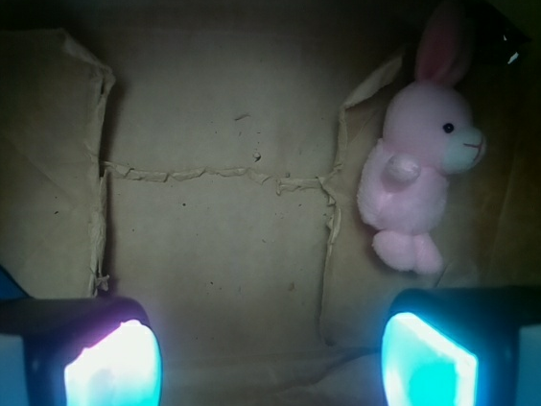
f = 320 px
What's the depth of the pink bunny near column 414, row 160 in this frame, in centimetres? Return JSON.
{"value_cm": 11.6}
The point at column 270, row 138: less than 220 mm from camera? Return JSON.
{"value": true}
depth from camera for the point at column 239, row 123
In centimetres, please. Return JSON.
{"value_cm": 14.1}
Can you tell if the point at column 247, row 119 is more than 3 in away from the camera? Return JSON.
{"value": true}
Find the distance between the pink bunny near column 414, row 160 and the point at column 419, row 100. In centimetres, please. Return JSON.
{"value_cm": 2.4}
